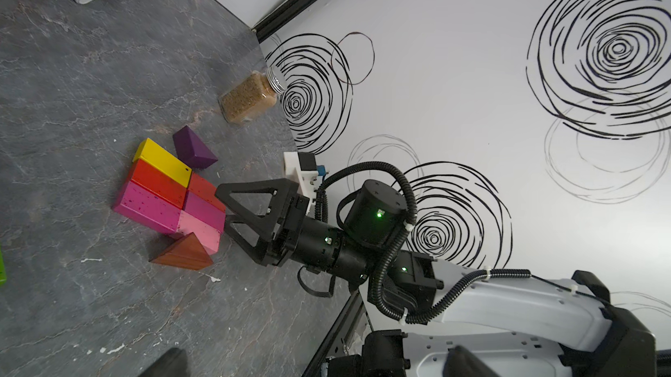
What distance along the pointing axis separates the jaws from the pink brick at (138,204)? approx. 181 millimetres
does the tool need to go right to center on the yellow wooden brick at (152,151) nope
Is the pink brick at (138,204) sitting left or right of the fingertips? left
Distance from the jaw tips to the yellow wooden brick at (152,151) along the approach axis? approx. 239 millimetres
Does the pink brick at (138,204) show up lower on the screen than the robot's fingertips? nope
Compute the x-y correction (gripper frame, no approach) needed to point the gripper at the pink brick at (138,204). 174 millimetres left, 36 millimetres down
